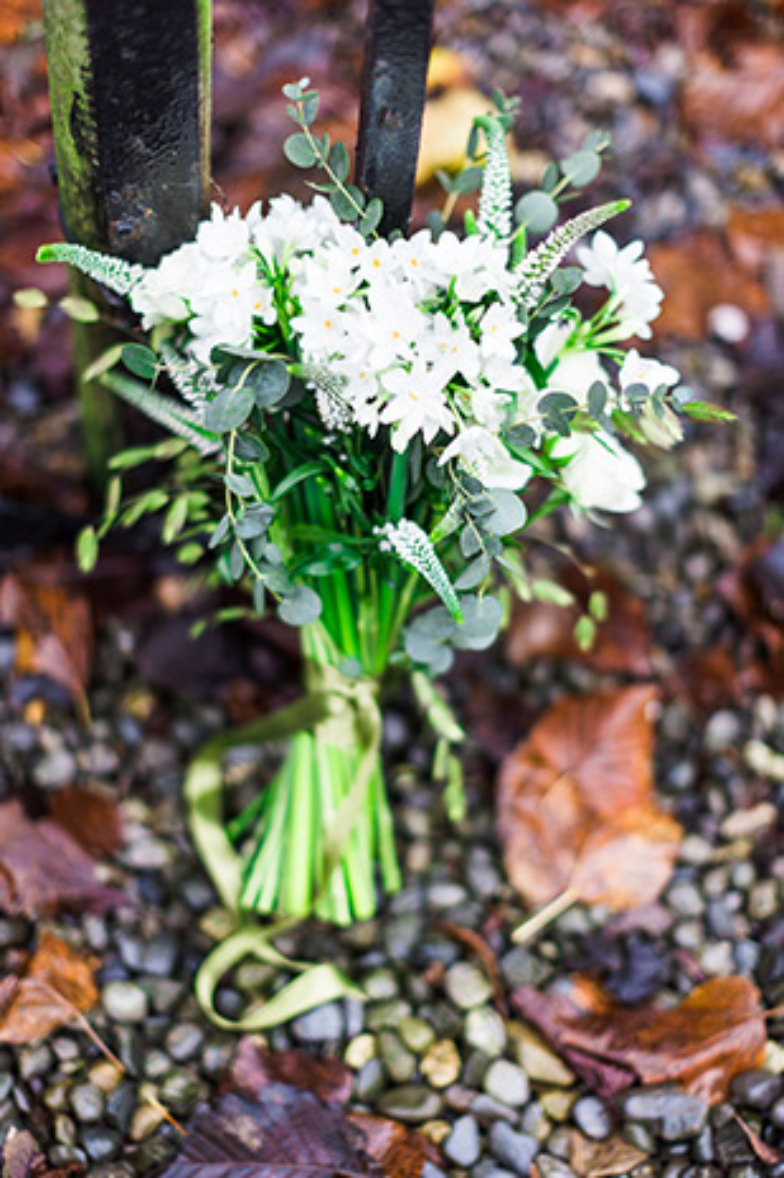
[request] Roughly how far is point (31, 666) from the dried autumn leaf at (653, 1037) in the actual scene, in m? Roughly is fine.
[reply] 0.38 metres
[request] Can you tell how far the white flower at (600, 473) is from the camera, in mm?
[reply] 805 millimetres
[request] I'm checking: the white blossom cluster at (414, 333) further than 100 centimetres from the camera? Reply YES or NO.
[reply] NO
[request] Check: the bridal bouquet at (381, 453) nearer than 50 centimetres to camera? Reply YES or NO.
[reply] NO
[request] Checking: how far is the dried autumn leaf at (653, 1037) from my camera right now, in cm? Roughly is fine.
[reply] 89 centimetres
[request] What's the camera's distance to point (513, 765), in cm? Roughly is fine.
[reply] 99 centimetres
